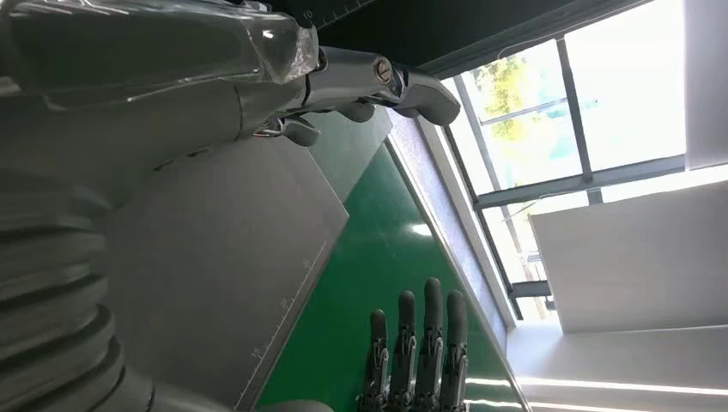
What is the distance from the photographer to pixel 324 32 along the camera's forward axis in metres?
0.203

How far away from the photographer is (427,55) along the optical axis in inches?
7.57
